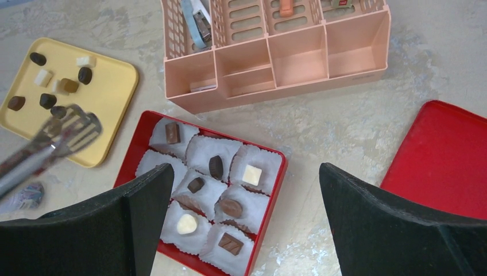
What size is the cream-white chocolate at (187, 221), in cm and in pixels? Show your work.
True span ≈ 3.1 cm
Endpoints: (187, 214), (187, 233)
Span in the image = 233 − 214 = 19 px
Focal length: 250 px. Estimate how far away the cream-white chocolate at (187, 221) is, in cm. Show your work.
Distance from the camera = focal length × true span ÷ span in the image = 250 × 3.1 ÷ 19 = 40.8 cm
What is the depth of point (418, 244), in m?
0.063
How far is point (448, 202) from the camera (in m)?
0.343
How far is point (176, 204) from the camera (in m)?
0.420
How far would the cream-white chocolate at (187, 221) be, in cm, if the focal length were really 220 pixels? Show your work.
Distance from the camera = focal length × true span ÷ span in the image = 220 × 3.1 ÷ 19 = 35.9 cm
